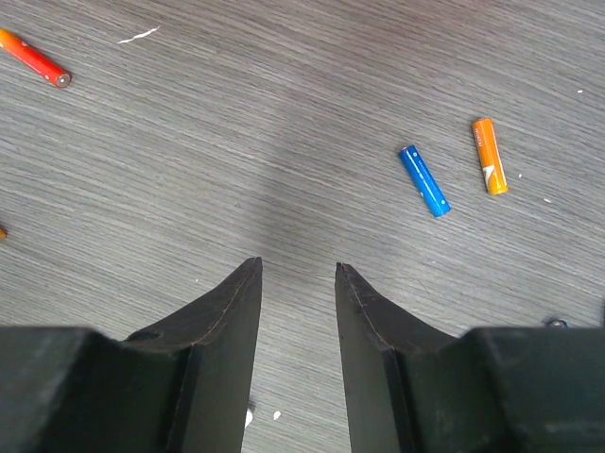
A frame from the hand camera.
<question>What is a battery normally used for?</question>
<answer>A battery is normally used to supply electrical power to a device.</answer>
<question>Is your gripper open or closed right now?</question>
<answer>Your gripper is open, with a gap between its two fingers.</answer>
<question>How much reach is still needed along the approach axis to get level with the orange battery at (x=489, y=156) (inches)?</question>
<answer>3.1 in.</answer>
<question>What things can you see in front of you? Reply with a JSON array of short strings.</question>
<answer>["blue cylinder that looks like a battery", "orange cylinder that looks like a battery", "red and orange cylinder at the left edge", "small orange object cut off at the left edge", "small dark object near the right edge", "small white bits", "grey wood-grain surface", "two black gripper fingers"]</answer>
